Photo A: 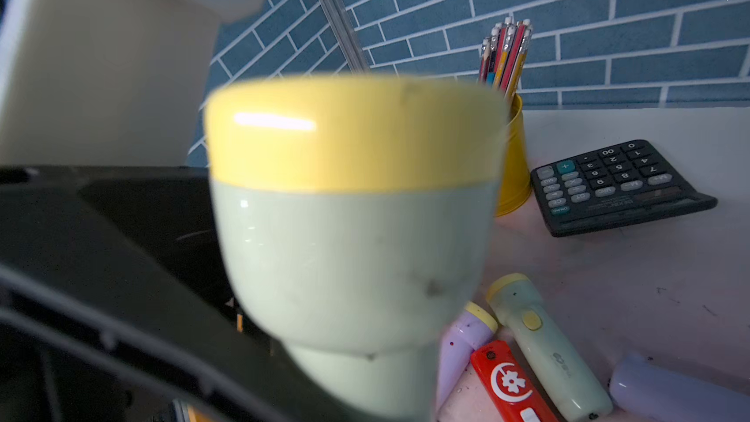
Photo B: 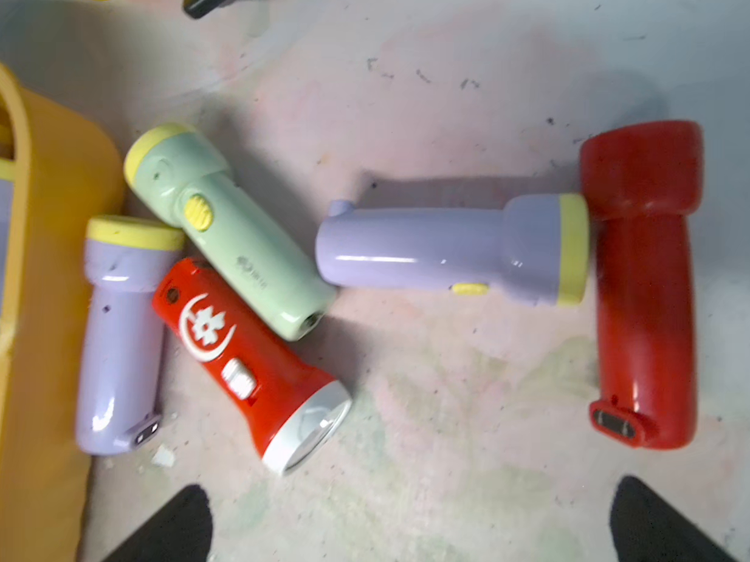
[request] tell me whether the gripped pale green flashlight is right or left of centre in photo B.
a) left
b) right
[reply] a)
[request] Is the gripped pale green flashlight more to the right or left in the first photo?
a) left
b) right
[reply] b)
